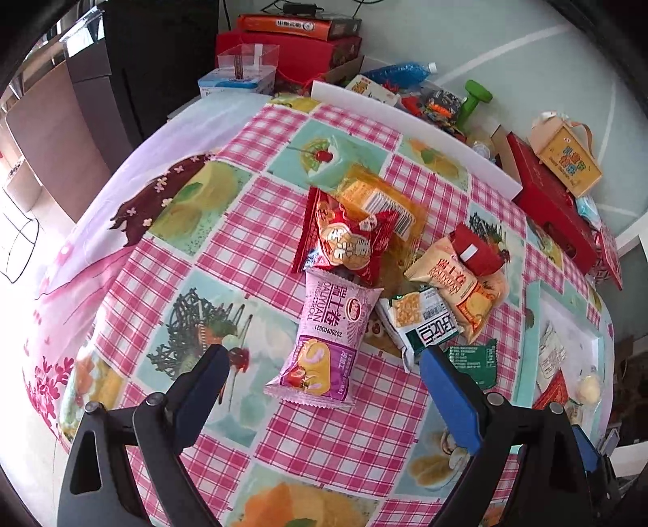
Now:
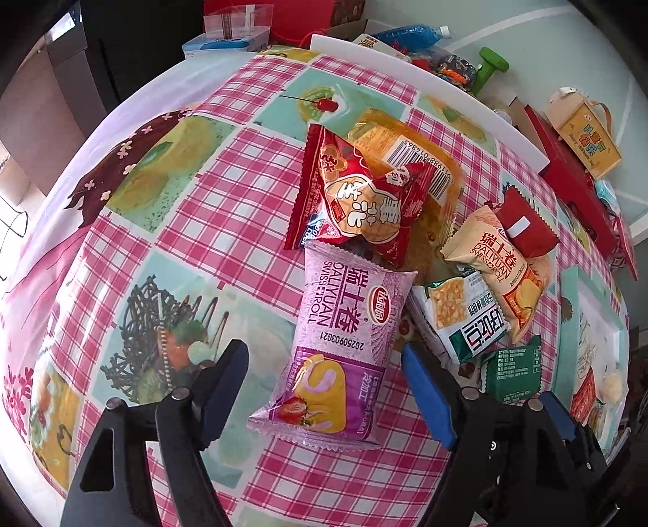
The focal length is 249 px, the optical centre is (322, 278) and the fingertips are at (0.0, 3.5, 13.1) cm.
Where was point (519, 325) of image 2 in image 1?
[473, 329]
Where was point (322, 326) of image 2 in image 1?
[316, 322]
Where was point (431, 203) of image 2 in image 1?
[396, 239]
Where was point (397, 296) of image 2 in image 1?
[366, 304]
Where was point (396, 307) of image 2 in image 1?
[365, 311]
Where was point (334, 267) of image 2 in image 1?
[325, 285]
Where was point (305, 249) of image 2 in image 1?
[306, 272]
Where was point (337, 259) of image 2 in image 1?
[327, 280]
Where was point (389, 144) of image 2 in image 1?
[366, 195]
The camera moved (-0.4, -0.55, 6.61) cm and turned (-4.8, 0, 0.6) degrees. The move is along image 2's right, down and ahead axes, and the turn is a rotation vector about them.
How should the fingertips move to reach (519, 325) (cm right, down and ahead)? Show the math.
In image 1: (473, 329)
Lens distortion: too large to triangulate
Depth ~ 14.5 cm
Right of the camera ~ 15.1 cm
Down from the camera ~ 3.6 cm
From the fingertips = (right, down, depth) - fingertips = (15.1, 3.6, 14.5) - (0.0, 3.5, 13.1) = (15.1, 0.1, 1.4) cm
Between the fingers? no
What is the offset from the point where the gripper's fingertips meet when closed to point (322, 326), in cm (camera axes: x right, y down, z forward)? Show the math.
In image 1: (316, 322)
Lens distortion: small
Without the rotation = (316, 322) rotated by (4.8, 0, -0.6) degrees = (316, 301)
Disparity in y = 301 - 326 = -25 px
Pixels from centre = 301 - 278 = 23 px
Depth = (focal length * move down - pixels from centre * move ahead) / disparity = (249 * (-0.55) - 23 * 6.61) / (-25) = (-136.95 - 152.03) / (-25) = -288.98 / (-25) = 11.6 cm
Right of the camera = (x - centre x) * depth / focal length = (322 - 322) * 11.6 / 249 = 0.0 cm
Down from the camera = (y - centre y) * depth / focal length = (326 - 278) * 11.6 / 249 = 2.2 cm
From the fingertips = (right, down, depth) - fingertips = (0.0, 2.2, 11.6) - (0.0, 3.5, 13.1) = (0.0, -1.3, -1.5) cm
Between the fingers? maybe
